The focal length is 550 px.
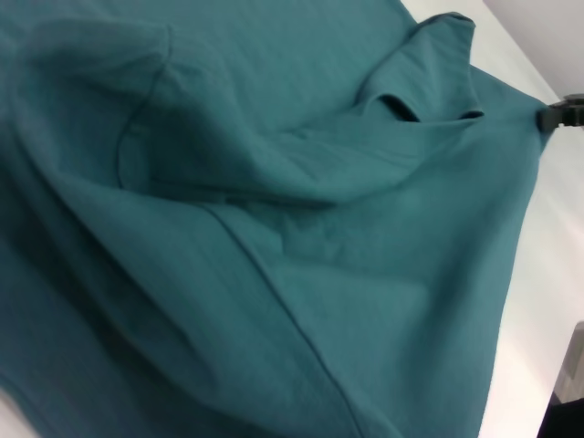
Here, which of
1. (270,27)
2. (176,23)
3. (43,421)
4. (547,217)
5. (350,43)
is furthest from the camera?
(547,217)

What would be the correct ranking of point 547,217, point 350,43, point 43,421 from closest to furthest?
point 43,421, point 350,43, point 547,217

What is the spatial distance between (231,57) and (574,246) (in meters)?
0.382

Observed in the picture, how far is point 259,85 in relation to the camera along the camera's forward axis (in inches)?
13.78

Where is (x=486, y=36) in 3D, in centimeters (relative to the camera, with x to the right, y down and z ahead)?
(25.7, -23.9, 71.8)

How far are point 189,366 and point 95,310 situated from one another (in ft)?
0.132

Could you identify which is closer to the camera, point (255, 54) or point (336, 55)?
point (255, 54)

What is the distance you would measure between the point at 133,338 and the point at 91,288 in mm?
24

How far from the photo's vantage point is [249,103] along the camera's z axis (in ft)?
1.101

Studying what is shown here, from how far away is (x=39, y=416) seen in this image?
7.06 inches

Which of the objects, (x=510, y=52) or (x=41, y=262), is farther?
(x=510, y=52)

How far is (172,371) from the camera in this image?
0.206 m

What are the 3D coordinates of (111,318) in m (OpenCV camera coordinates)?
(-0.064, 0.035, 0.206)

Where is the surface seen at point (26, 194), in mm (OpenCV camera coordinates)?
(-97, -10, 209)

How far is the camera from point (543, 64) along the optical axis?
32.33 inches

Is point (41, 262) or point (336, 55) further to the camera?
point (336, 55)

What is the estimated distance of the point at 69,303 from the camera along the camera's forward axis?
202 millimetres

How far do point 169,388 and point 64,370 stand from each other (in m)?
0.038

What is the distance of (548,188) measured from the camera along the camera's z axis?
57.4 centimetres

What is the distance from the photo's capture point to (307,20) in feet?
1.400

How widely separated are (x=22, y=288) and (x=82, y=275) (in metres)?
0.020

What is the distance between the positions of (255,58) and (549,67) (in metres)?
0.623

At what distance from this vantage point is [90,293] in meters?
0.205
